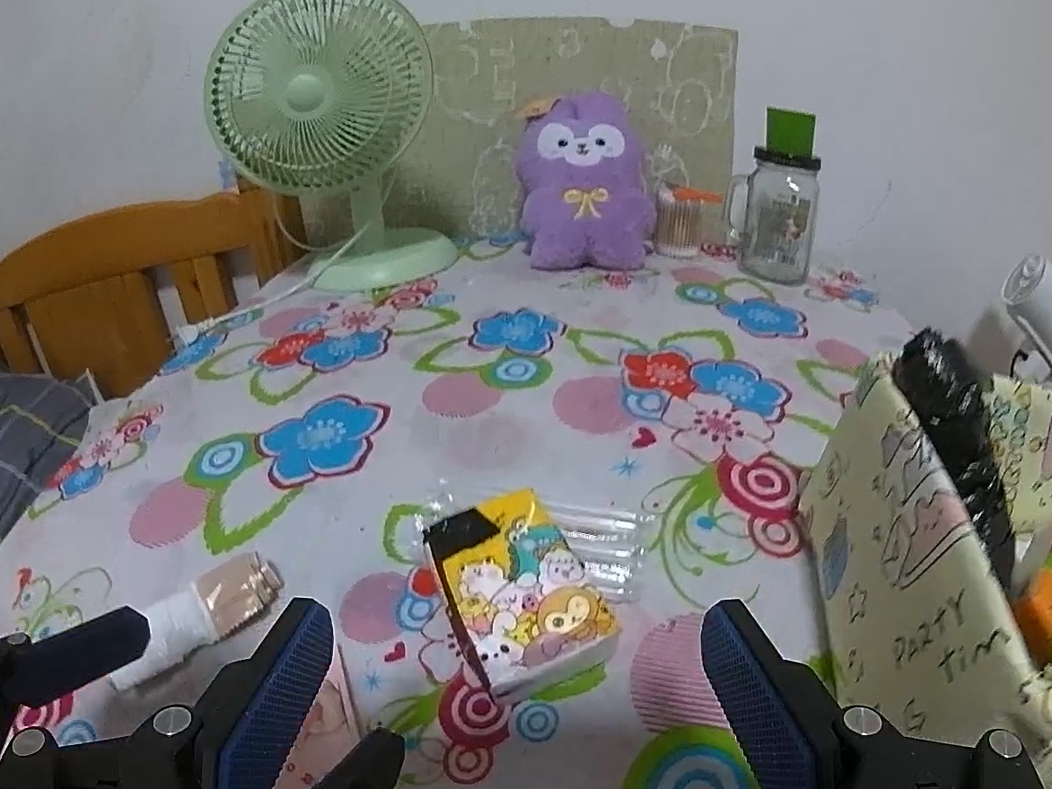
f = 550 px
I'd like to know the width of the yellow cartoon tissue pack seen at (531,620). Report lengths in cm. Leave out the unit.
5.2
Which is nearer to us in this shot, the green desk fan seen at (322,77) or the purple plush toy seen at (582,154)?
green desk fan
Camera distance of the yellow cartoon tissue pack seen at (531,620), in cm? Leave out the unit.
18.7
